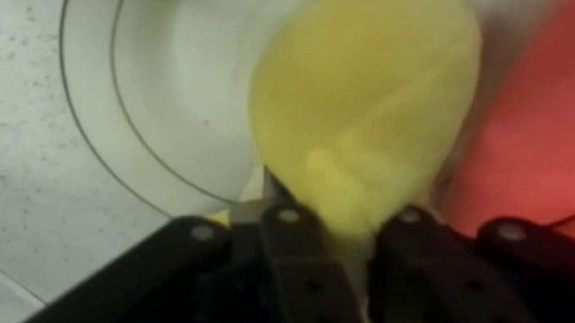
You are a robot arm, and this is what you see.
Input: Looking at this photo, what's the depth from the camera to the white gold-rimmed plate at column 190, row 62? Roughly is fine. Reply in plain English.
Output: Looking through the camera, the white gold-rimmed plate at column 190, row 62 is about 18 cm away.
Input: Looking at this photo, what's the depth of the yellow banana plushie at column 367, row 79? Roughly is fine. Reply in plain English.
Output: Looking through the camera, the yellow banana plushie at column 367, row 79 is about 13 cm away.
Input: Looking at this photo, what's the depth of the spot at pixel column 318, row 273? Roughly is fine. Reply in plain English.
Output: Looking through the camera, the spot at pixel column 318, row 273 is about 10 cm away.
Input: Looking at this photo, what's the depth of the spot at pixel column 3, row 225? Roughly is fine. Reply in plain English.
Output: Looking through the camera, the spot at pixel column 3, row 225 is about 24 cm away.
